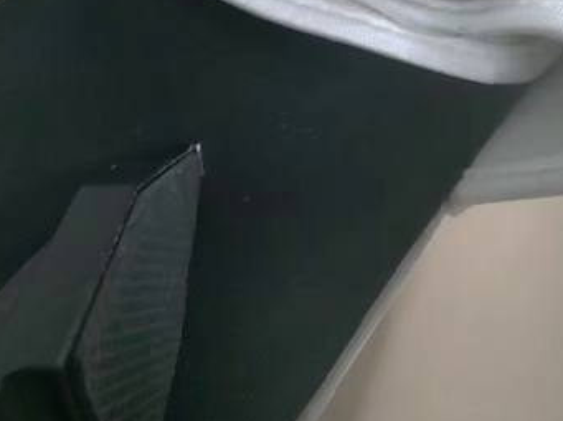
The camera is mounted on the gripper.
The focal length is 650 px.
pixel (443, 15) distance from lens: 0.113 m
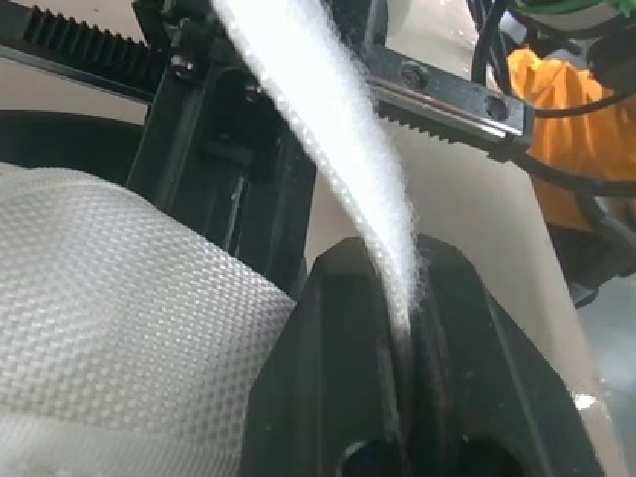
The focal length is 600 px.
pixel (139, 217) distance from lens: 0.085 m
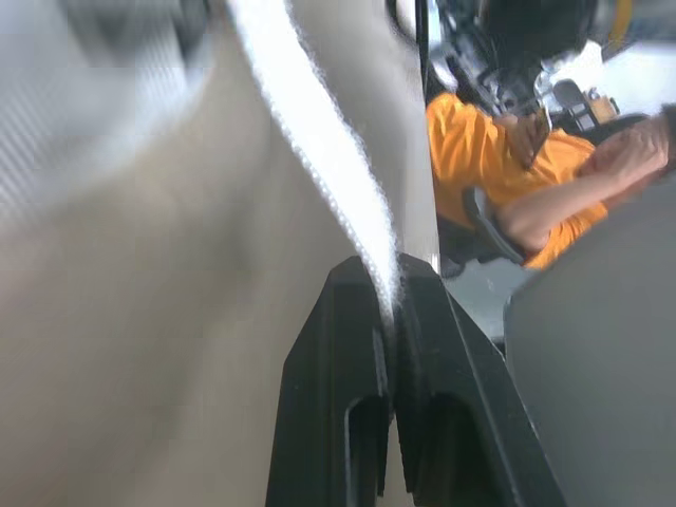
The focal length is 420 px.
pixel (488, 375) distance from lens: 0.061 m
